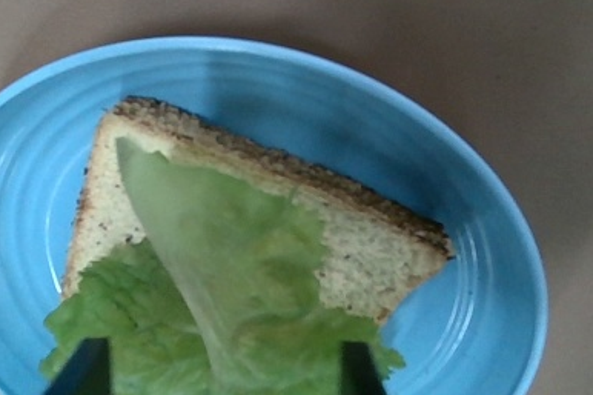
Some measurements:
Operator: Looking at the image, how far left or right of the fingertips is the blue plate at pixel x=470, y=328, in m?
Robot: Best guess: 0.078m right.
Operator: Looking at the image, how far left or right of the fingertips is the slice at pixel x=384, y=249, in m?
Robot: Best guess: 0.045m right.
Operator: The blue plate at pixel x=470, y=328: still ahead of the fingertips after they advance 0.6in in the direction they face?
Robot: yes
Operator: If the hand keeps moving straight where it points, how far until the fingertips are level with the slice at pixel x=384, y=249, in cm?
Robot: Still 1.3cm.
